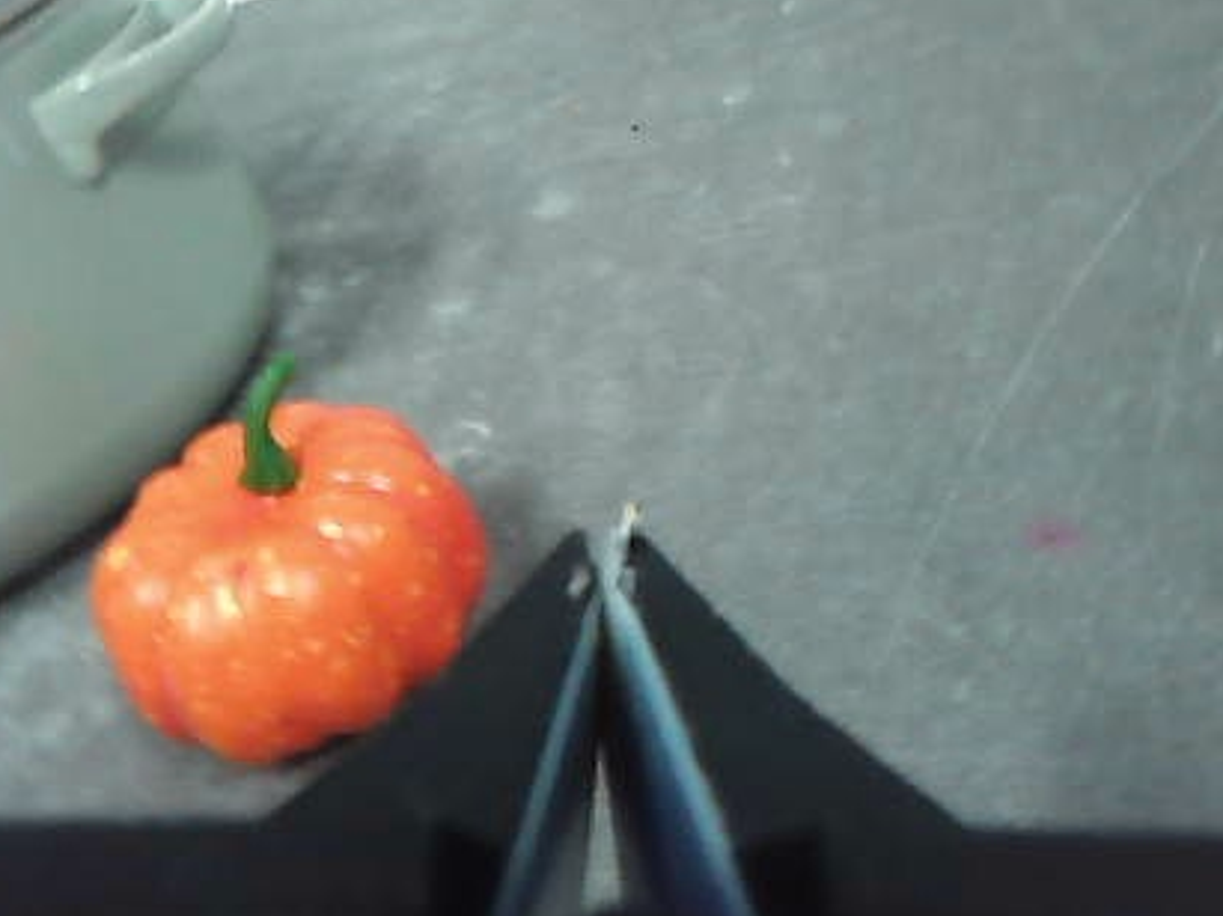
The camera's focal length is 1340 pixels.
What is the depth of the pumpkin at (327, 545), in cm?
27.8
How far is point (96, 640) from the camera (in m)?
0.350
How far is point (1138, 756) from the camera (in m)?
0.241
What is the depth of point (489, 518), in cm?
34.8
